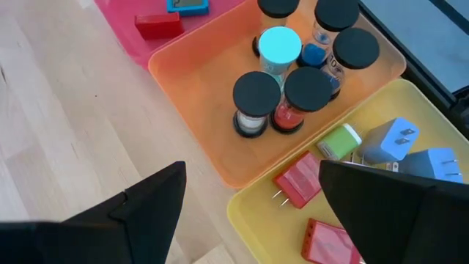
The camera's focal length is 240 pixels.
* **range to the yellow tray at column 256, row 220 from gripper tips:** 208 mm
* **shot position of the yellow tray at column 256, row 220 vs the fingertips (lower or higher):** lower
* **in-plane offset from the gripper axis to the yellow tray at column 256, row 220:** 18 mm to the right and 151 mm down
